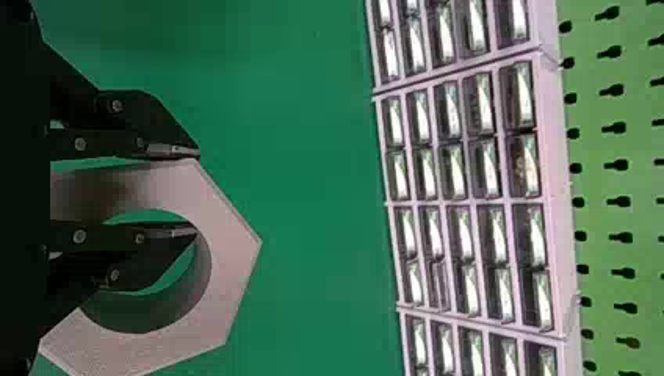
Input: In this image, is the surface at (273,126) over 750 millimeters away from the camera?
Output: No
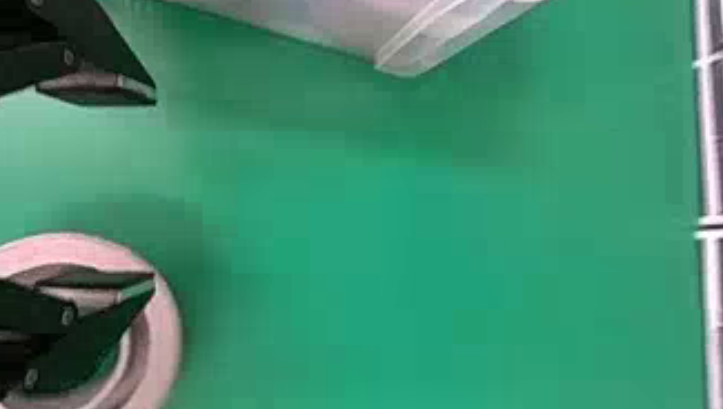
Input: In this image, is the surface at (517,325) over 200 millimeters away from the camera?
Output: Yes
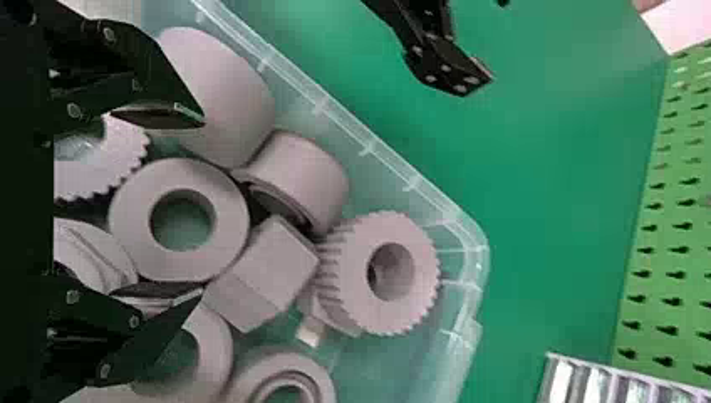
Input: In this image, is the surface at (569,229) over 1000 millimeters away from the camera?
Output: No
